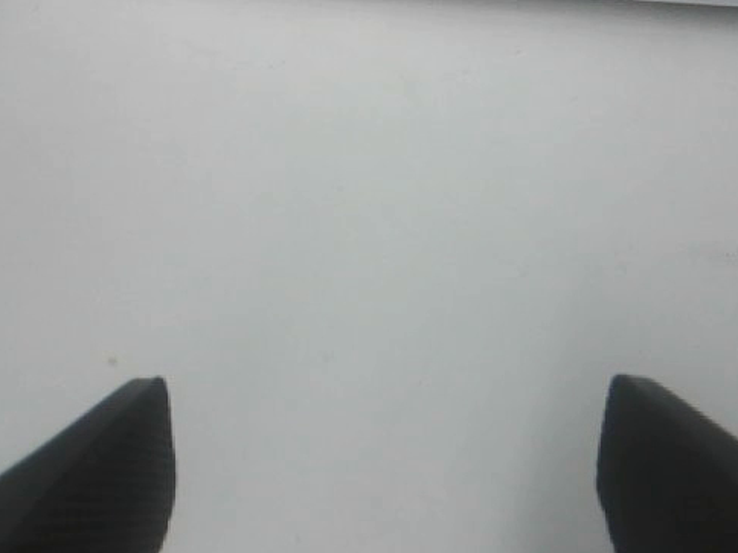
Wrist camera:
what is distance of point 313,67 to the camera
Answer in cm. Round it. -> 34
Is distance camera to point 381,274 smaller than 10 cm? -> no
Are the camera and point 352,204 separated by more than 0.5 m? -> no
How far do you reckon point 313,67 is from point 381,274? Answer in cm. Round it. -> 11
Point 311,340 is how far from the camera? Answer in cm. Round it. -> 29
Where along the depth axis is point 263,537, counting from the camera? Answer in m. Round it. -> 0.27
